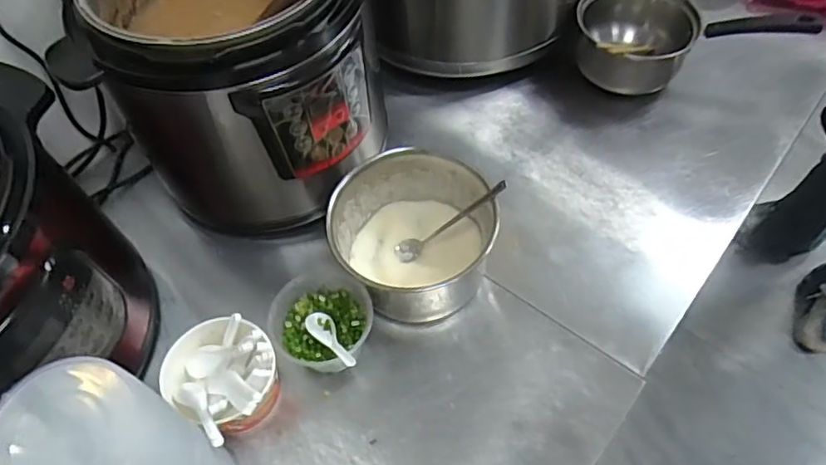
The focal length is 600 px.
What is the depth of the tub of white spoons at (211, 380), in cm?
65.2
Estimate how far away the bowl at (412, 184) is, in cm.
72.7
